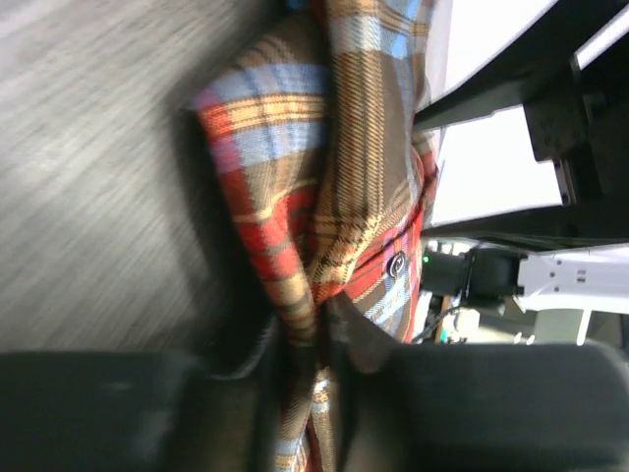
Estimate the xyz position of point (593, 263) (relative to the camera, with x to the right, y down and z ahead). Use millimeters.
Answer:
(323, 29, 444)

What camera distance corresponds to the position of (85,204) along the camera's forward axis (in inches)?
2.70

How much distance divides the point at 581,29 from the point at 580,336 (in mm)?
1104

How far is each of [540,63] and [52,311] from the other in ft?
0.695

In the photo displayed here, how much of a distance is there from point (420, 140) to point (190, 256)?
0.185 m

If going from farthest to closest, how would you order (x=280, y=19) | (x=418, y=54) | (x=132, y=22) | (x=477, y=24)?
(x=477, y=24)
(x=418, y=54)
(x=280, y=19)
(x=132, y=22)

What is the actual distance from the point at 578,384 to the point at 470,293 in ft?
1.714

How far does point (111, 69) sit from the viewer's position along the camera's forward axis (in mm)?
69

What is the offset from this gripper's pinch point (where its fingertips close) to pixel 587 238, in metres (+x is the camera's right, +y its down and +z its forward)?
(0.124, -0.018, 0.020)

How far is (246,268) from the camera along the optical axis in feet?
0.412

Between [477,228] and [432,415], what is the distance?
18.2cm

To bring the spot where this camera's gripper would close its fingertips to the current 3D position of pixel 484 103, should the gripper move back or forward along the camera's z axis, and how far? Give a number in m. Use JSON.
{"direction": "forward", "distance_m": 0.068}

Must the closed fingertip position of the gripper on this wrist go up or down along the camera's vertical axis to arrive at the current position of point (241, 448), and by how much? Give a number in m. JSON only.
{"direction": "down", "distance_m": 0.021}

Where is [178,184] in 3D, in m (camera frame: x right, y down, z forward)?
(-0.032, -0.013, 0.090)

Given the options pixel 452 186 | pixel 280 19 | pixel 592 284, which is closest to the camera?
pixel 280 19

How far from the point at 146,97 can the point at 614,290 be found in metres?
0.512

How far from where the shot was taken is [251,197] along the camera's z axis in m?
0.092

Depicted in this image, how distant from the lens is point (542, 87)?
21.1 cm

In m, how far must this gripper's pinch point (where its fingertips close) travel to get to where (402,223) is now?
0.059

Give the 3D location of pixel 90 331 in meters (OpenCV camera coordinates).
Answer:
(-0.044, 0.018, 0.074)

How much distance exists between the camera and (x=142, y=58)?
0.244ft

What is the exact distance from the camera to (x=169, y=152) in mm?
85

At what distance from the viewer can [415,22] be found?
0.495 ft

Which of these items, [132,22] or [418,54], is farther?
[418,54]

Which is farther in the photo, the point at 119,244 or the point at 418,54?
the point at 418,54

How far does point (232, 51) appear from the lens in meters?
0.099
